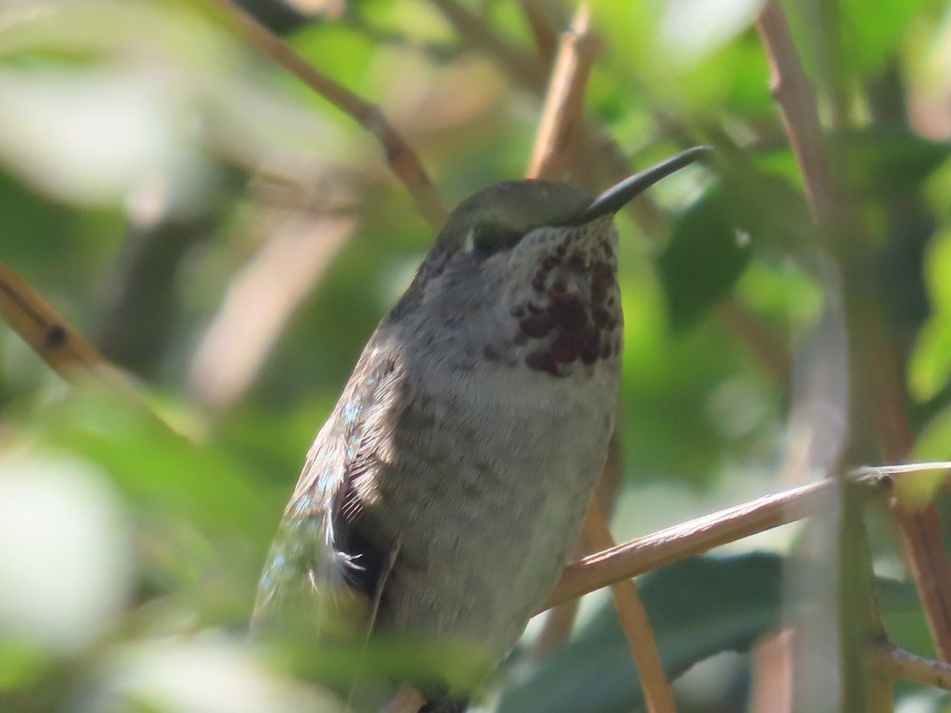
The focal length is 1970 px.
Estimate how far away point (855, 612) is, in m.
0.153
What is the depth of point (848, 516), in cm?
15.0
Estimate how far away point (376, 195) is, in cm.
30.2
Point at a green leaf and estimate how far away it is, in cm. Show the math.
Location: (727, 239)
Endpoints: (667, 308), (784, 181)
Size in pixels = sqrt((784 - 667)**2 + (308 - 181)**2) = 173 px
Physical size ~ 1.8 cm
Depth = focal length * physical size / size in pixels = 1970 * 1.8 / 173 = 20.5 cm
